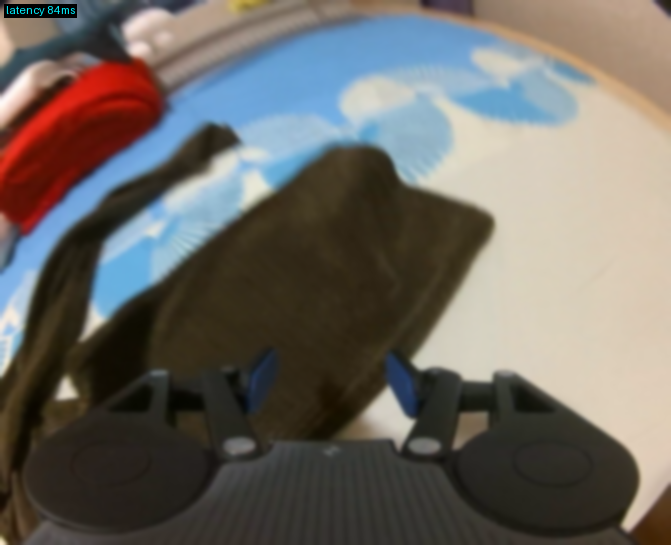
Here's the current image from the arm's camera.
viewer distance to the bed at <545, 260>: 23.0 cm
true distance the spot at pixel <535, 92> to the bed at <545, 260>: 36.5 cm
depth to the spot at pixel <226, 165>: 42.1 cm
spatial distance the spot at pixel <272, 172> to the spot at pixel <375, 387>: 29.2 cm
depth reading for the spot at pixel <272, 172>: 38.1 cm
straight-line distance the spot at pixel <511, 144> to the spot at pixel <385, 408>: 33.7 cm
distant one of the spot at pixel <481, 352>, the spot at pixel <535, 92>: The spot at pixel <535, 92>
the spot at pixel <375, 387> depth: 21.2 cm
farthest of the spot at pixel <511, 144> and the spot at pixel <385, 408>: The spot at pixel <511, 144>
